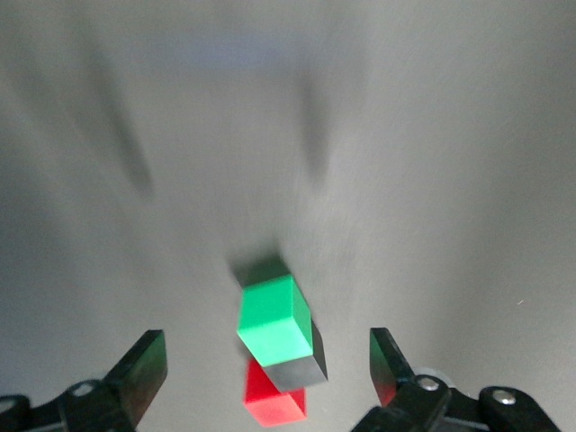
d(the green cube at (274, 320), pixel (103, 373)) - 6.7 inches
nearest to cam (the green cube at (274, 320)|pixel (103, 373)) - The green cube at (274, 320)
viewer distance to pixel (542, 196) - 8.0 inches
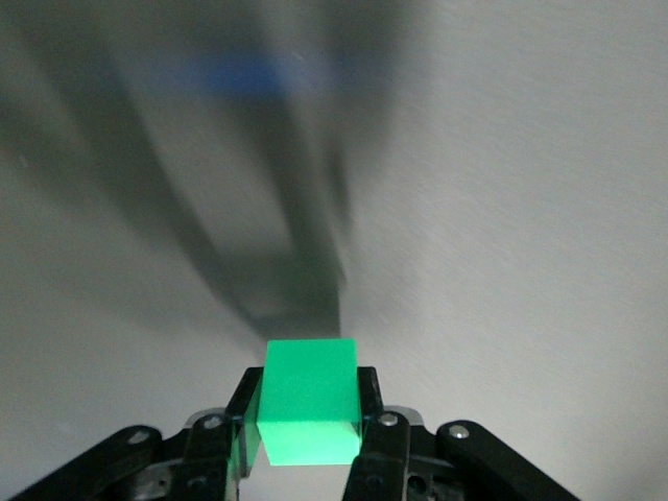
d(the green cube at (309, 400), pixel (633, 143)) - 5.2 inches
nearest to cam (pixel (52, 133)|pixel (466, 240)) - Pixel (52, 133)
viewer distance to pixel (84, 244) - 5.6 inches
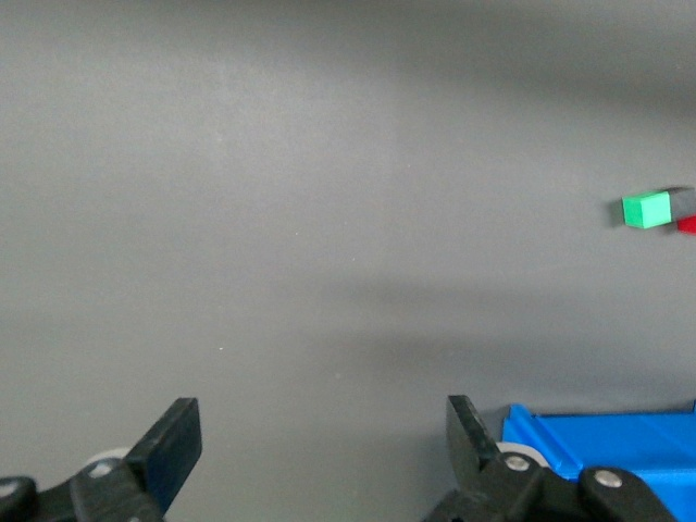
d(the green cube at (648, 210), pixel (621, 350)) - 7.9 inches
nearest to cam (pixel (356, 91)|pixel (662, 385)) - Pixel (356, 91)
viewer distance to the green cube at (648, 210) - 20.1 inches
